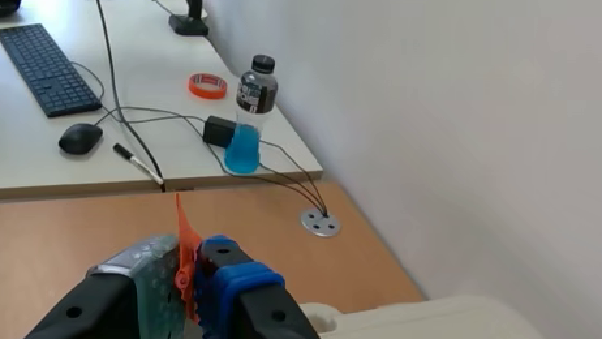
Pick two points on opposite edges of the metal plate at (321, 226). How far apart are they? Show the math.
Actual span: about 7.6 cm
Edge pixels: (301, 216), (340, 232)
Span in the image = sqrt((340 - 301)^2 + (232 - 216)^2) = 42 px
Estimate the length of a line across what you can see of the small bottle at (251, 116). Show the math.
Actual span: about 22.6 cm
Edge pixels: (237, 173), (266, 57)
Span in the image = sqrt((266 - 237)^2 + (173 - 57)^2) = 120 px
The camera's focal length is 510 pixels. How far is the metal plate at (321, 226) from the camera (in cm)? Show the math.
Depth = focal length * actual span / span in the image = 510 * 7.6 / 42 = 92.3 cm
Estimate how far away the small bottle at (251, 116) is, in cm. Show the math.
Depth = focal length * actual span / span in the image = 510 * 22.6 / 120 = 96.0 cm
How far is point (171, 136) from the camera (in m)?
1.03
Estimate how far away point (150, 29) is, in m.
1.40
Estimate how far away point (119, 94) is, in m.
1.11
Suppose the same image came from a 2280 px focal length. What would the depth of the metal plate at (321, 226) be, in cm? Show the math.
Depth = focal length * actual span / span in the image = 2280 * 7.6 / 42 = 412.6 cm
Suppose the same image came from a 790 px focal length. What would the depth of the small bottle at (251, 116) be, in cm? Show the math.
Depth = focal length * actual span / span in the image = 790 * 22.6 / 120 = 148.8 cm
